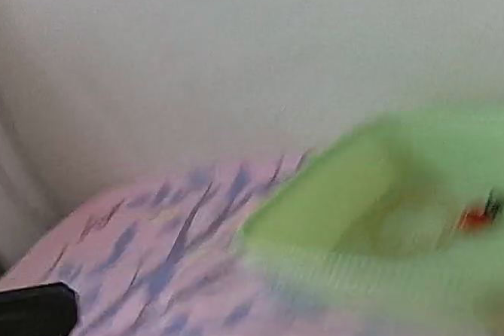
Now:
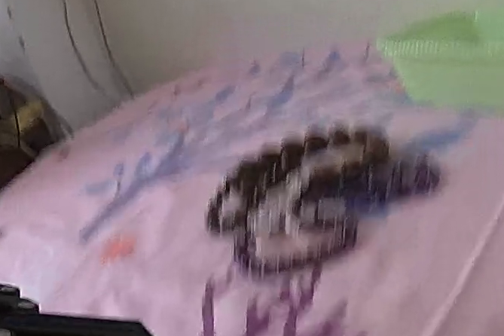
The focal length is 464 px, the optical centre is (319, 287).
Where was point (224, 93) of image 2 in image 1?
[123, 244]
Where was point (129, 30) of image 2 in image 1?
[42, 146]
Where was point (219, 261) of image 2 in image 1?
out of view
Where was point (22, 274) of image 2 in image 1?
out of view
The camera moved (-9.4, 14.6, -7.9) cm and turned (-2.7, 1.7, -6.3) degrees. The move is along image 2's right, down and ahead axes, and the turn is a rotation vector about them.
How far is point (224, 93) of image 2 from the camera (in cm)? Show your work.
Same point in image 1: (123, 244)
Lens distortion: too large to triangulate
Depth by eye ≈ 51.5 cm
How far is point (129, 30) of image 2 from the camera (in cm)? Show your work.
Same point in image 1: (42, 146)
Lens distortion: too large to triangulate
Depth by eye ≈ 65.7 cm
